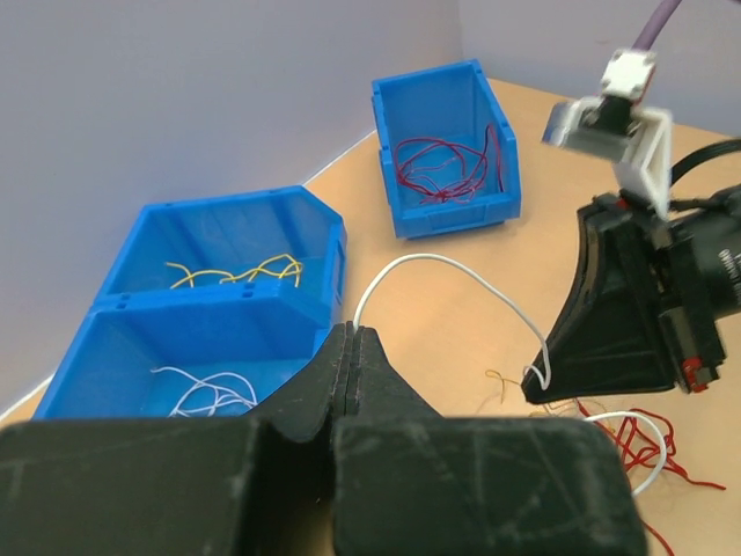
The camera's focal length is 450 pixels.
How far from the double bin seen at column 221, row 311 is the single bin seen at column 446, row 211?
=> around 27.4 centimeters
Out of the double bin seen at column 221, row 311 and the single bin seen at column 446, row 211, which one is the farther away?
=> the single bin
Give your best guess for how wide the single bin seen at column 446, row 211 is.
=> around 15.2 centimeters
